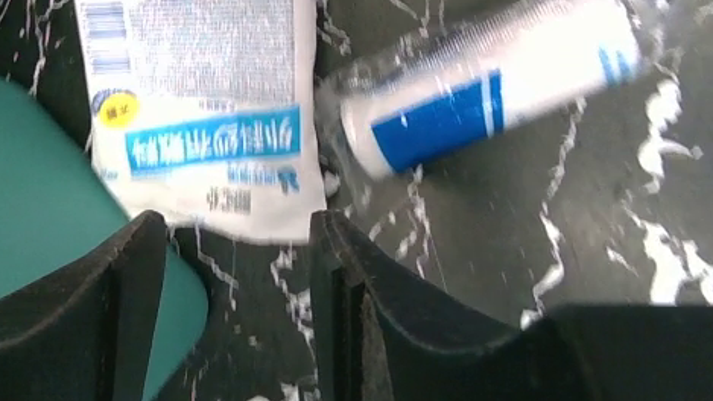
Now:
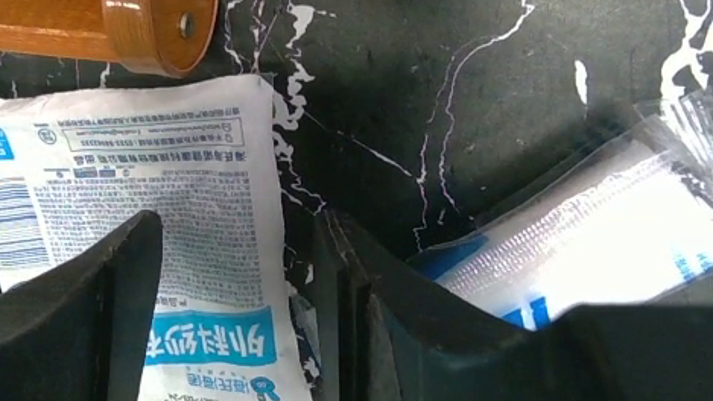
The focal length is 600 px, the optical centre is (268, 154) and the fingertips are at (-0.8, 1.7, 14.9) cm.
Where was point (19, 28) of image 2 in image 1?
out of view
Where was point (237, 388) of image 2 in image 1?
[267, 179]
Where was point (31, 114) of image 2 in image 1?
out of view
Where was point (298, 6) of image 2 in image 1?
out of view
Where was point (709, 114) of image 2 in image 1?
out of view
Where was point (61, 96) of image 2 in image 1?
out of view
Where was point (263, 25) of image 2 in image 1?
out of view
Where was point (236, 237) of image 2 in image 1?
[279, 44]
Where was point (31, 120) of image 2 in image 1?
out of view
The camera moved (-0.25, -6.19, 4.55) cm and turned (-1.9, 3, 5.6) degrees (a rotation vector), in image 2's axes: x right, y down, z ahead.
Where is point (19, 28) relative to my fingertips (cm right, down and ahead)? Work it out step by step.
In image 1: out of view, so can't triangulate
Estimated depth ~ 13.6 cm
Right of the camera = (x - centre x) * depth / focal length = (19 - 268) * 13.6 / 600 = -5.6 cm
Down from the camera = (y - centre y) * depth / focal length = (28 - 154) * 13.6 / 600 = -2.9 cm
From the fingertips = (right, down, depth) - fingertips = (-5.6, -2.9, 13.6) - (-0.8, 1.7, 14.9) = (-4.8, -4.6, -1.3) cm
If I closed now, would that point be between the fingertips? no
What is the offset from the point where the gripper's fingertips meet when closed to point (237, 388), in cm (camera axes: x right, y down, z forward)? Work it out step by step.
In image 1: (267, 179)
Lens distortion: small
Corrected for the turn = (267, 179) rotated by (1.9, -3, -5.6) degrees = (237, 161)
Disparity in y = 161 - 388 = -227 px
Pixels from centre = 161 - 154 = 7 px
Depth = (focal length * move down - pixels from centre * move ahead) / disparity = (600 * (-6.19) - 7 * 4.55) / (-227) = (-3714 - 31.85) / (-227) = -3745.85 / (-227) = 16.5 cm
Right of the camera = (x - centre x) * depth / focal length = (237 - 268) * 16.5 / 600 = -0.9 cm
Down from the camera = (y - centre y) * depth / focal length = (388 - 154) * 16.5 / 600 = 6.4 cm
From the fingertips = (right, down, depth) - fingertips = (-0.9, 6.4, 16.5) - (-0.8, 1.7, 14.9) = (-0.1, 4.7, 1.6) cm
If I closed now, would that point be between the fingertips? no
